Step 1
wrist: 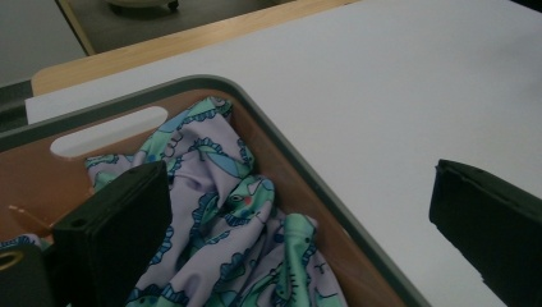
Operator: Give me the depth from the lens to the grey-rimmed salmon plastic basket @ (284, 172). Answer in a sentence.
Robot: In this image, the depth of the grey-rimmed salmon plastic basket @ (284, 172) is roughly 18.9 centimetres.
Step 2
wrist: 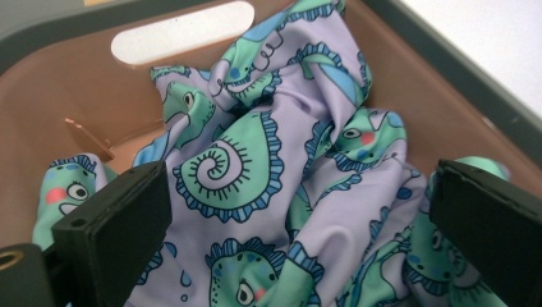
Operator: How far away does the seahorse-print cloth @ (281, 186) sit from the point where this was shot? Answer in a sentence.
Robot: The depth of the seahorse-print cloth @ (281, 186) is 10.9 centimetres.
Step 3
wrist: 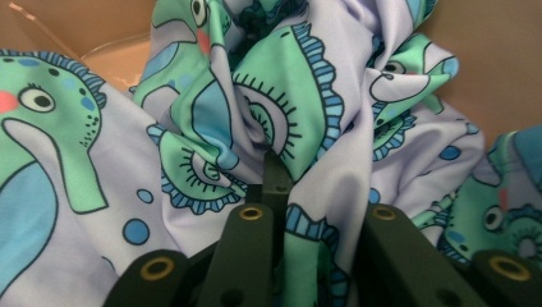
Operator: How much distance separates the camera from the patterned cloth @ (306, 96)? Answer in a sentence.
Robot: The camera depth at the patterned cloth @ (306, 96) is 7.7 centimetres.
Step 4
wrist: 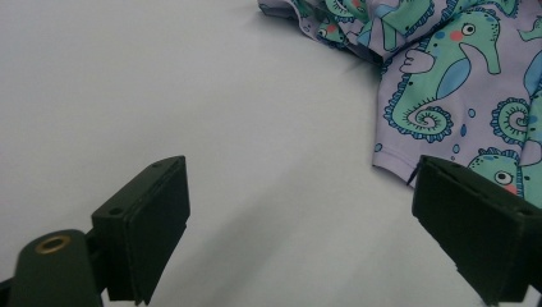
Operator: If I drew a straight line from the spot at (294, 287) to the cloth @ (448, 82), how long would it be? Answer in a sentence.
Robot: In the real scene, the spot at (294, 287) and the cloth @ (448, 82) are separated by 17.2 centimetres, point to point.
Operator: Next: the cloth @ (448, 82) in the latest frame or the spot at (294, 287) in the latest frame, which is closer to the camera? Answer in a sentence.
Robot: Checking the cloth @ (448, 82) in the latest frame against the spot at (294, 287) in the latest frame, the one with less depth is the spot at (294, 287) in the latest frame.
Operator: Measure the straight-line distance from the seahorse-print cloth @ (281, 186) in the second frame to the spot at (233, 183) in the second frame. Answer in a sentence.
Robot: Measured point to point, the seahorse-print cloth @ (281, 186) in the second frame and the spot at (233, 183) in the second frame are 1.9 centimetres apart.
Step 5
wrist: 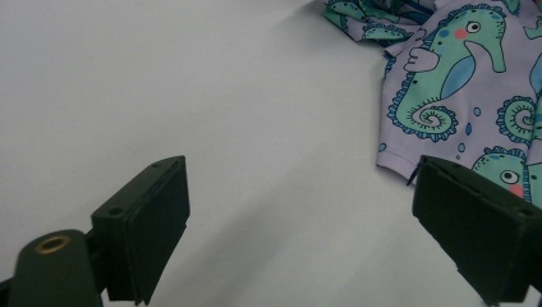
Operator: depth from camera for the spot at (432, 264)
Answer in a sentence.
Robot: The image puts the spot at (432, 264) at a depth of 14.4 centimetres.
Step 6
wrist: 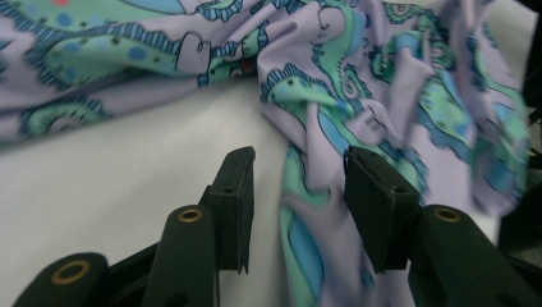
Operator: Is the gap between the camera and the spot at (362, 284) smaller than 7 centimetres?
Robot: no
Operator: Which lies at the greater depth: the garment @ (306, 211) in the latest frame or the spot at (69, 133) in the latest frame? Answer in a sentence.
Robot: Between the garment @ (306, 211) in the latest frame and the spot at (69, 133) in the latest frame, the one lying at greater depth is the spot at (69, 133) in the latest frame.
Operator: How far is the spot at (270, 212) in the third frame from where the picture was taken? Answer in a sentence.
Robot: The camera's distance to the spot at (270, 212) in the third frame comes out to 7.0 centimetres.
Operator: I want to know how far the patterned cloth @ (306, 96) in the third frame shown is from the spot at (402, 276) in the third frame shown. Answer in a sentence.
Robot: Measured in 3D, the distance from the patterned cloth @ (306, 96) in the third frame shown to the spot at (402, 276) in the third frame shown is 4.9 centimetres.
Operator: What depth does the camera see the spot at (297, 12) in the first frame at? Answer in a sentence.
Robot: Seen from the camera, the spot at (297, 12) in the first frame lies at a depth of 51.4 centimetres.
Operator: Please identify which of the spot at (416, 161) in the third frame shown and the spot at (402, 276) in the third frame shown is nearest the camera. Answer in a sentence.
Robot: The spot at (416, 161) in the third frame shown and the spot at (402, 276) in the third frame shown differ in depth, and the closer of them is the spot at (402, 276) in the third frame shown.
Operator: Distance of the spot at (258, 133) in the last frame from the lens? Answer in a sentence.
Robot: Looking through the camera, the spot at (258, 133) in the last frame is about 15.0 centimetres away.
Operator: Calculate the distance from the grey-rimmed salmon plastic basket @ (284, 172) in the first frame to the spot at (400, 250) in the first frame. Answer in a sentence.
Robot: Going straight from the grey-rimmed salmon plastic basket @ (284, 172) in the first frame to the spot at (400, 250) in the first frame covers 12.3 centimetres.
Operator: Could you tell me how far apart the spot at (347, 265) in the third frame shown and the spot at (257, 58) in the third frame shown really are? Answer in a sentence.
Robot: The direct distance between the spot at (347, 265) in the third frame shown and the spot at (257, 58) in the third frame shown works out to 6.3 centimetres.
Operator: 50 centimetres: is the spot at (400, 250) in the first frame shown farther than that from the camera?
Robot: no
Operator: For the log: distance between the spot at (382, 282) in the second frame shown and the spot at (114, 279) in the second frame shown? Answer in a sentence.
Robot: The spot at (114, 279) in the second frame shown lies at a distance from the spot at (382, 282) in the second frame shown of about 10.6 centimetres.
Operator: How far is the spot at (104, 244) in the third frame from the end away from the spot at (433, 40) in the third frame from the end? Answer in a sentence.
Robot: From the spot at (104, 244) in the third frame from the end to the spot at (433, 40) in the third frame from the end it is 24.0 centimetres.
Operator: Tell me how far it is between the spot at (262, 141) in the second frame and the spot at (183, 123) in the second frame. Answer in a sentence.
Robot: The direct distance between the spot at (262, 141) in the second frame and the spot at (183, 123) in the second frame works out to 4.0 centimetres.
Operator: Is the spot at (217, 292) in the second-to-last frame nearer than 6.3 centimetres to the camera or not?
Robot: no
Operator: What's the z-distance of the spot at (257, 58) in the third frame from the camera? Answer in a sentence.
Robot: The camera depth at the spot at (257, 58) in the third frame is 8.4 centimetres.
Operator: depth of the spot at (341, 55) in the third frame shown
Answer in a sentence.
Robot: The image puts the spot at (341, 55) in the third frame shown at a depth of 7.8 centimetres.
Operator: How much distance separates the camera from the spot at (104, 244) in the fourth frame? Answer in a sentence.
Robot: The spot at (104, 244) in the fourth frame appears at a camera distance of 6.1 centimetres.
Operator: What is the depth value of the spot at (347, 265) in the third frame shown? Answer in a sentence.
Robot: The spot at (347, 265) in the third frame shown has a depth from the camera of 6.9 centimetres.
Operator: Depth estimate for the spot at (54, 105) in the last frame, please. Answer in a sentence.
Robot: The estimated depth of the spot at (54, 105) in the last frame from the camera is 11.9 centimetres.
